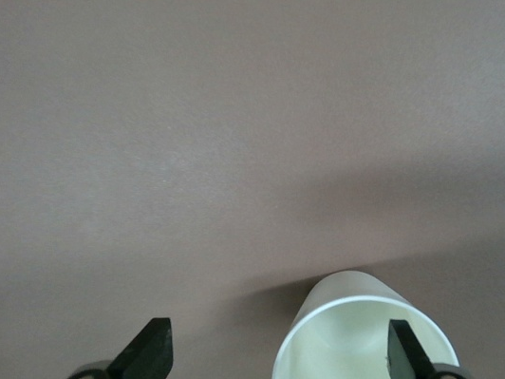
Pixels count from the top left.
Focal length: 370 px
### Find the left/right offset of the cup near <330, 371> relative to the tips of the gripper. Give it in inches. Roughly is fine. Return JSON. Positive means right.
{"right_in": 1}

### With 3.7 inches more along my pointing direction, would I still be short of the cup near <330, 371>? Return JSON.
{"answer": false}

